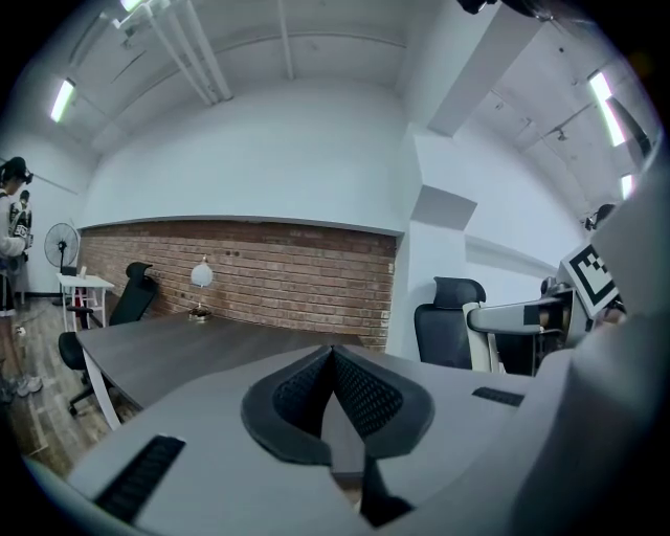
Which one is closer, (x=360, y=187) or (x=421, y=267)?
(x=421, y=267)

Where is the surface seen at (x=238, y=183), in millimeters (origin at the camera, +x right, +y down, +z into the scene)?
(-635, -575, 899)

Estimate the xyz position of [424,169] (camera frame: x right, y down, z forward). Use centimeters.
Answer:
(50.6, -55.0, 71.2)

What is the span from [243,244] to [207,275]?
0.319 metres

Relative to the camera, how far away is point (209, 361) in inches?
17.42

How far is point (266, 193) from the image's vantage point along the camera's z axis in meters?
0.899

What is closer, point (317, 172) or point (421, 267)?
point (421, 267)

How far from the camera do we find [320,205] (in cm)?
90.4

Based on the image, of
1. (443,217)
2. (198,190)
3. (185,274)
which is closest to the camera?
(443,217)

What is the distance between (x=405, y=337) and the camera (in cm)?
79.7

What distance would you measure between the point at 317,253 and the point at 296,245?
15.0 centimetres

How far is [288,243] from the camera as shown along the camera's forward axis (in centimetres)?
102.0

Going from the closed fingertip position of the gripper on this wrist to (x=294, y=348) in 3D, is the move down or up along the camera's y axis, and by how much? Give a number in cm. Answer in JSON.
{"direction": "down", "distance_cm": 33.2}

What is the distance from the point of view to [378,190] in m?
0.926

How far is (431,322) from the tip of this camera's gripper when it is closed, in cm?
77.1

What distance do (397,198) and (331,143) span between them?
0.601 m

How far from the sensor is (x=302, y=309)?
38.93 inches

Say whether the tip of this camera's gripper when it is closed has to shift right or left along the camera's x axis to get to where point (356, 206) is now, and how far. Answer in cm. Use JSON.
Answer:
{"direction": "right", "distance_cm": 13.7}

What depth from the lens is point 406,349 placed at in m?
0.790

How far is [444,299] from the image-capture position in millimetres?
683

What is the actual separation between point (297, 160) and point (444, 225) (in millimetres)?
1041

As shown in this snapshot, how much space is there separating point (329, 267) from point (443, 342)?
0.783 meters

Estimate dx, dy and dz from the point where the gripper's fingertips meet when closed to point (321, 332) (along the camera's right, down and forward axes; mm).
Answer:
(-76, 359, 870)

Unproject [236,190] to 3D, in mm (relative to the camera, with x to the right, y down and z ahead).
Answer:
(-641, -527, 895)

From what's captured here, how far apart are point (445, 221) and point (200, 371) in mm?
1377

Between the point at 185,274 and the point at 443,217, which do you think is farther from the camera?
the point at 185,274

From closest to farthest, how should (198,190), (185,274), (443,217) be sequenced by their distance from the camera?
(443,217) < (198,190) < (185,274)
